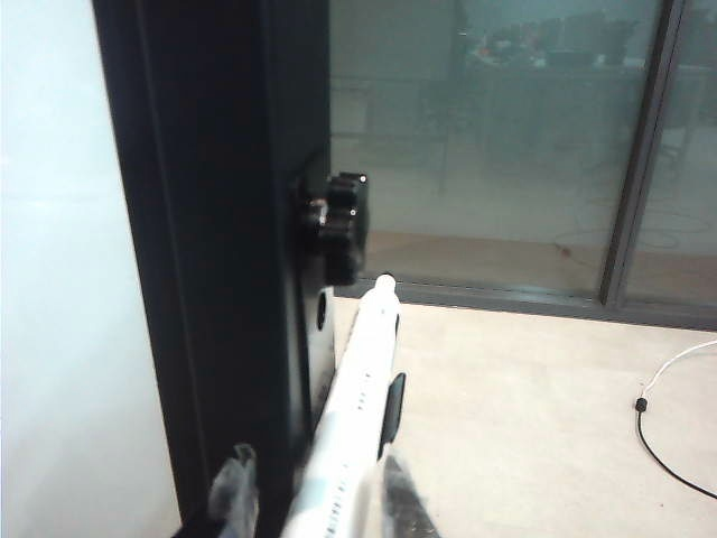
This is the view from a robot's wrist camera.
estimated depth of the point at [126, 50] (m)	0.08
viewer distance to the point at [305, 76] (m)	0.09
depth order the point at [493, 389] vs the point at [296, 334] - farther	point at [493, 389]
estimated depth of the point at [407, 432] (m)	1.29
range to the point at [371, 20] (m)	1.43
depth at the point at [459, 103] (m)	1.51
